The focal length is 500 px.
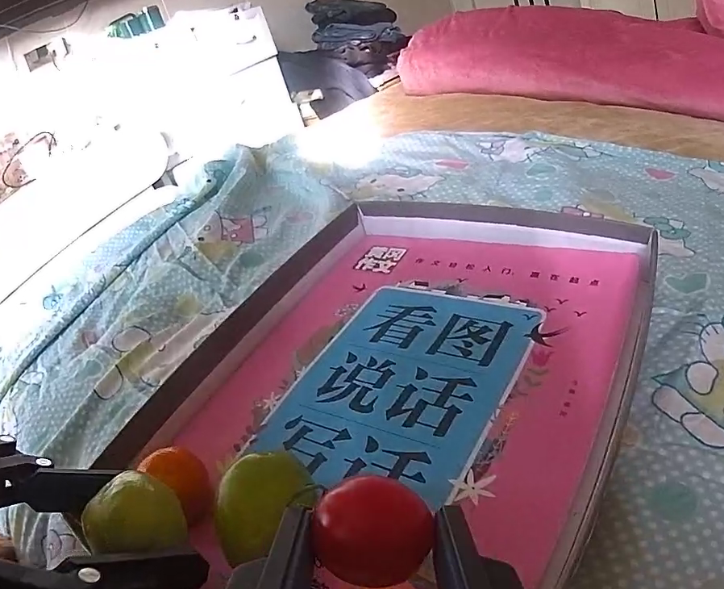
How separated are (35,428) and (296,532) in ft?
1.027

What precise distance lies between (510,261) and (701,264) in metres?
0.132

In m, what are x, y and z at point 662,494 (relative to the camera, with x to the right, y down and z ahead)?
(0.122, 0.075, 0.161)

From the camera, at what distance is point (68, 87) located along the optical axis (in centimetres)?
114.1

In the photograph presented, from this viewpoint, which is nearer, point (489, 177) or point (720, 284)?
point (720, 284)

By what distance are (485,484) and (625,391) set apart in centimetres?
6.9

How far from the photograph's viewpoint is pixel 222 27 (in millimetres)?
1319

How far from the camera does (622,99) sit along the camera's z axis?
58.8cm

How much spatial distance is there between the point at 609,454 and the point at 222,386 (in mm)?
215

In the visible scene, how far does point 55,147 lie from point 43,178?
0.326 feet

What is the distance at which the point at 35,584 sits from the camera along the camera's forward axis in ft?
0.309

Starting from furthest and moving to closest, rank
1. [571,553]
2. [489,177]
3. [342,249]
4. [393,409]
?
[489,177] > [342,249] > [393,409] > [571,553]

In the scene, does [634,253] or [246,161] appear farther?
[246,161]

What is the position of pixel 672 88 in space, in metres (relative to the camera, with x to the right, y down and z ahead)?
(0.410, -0.305, 0.539)

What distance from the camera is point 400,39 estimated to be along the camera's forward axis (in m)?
2.030

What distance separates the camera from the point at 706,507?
0.149 m

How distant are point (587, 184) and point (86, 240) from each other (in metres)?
1.124

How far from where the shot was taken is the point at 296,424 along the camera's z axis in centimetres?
24.2

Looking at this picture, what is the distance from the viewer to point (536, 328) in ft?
0.830

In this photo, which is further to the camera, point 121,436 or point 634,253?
point 634,253

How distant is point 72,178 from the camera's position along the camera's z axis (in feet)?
3.681

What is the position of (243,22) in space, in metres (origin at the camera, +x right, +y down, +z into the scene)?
(-0.365, -0.870, 1.362)

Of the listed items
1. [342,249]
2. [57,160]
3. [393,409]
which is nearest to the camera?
[393,409]
